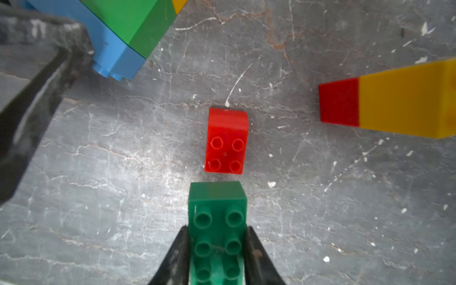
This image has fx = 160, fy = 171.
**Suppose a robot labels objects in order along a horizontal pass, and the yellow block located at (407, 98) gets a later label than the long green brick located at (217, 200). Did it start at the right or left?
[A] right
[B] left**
B

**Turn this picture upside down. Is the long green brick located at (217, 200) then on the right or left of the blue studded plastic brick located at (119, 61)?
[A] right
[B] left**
B

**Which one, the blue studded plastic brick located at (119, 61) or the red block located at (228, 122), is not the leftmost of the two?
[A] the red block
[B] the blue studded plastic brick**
A

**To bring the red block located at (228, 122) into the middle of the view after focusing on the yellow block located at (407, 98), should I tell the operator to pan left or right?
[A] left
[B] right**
A

